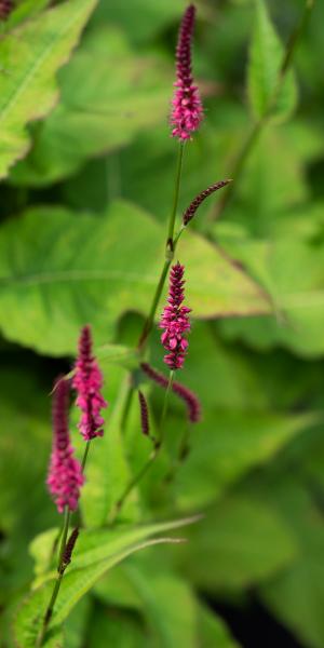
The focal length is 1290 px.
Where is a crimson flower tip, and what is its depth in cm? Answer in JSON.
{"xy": [175, 320], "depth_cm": 61.3}
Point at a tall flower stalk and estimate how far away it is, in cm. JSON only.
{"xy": [89, 391], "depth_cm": 60.6}
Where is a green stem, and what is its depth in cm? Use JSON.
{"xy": [161, 279], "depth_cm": 71.0}
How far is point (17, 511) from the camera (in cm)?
101.5
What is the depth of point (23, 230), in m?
0.996
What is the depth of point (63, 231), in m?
0.993
